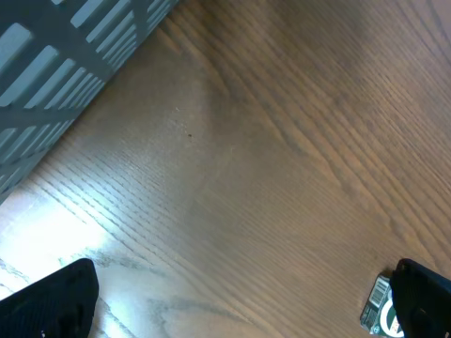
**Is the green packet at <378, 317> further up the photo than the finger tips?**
No.

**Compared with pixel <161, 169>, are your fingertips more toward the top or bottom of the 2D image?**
The fingertips are closer to the bottom edge than pixel <161, 169>.

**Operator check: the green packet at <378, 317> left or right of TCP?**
Right, I think.

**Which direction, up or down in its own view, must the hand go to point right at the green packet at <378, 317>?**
The answer is down.

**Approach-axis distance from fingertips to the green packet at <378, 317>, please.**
That'd be 17.2 centimeters.

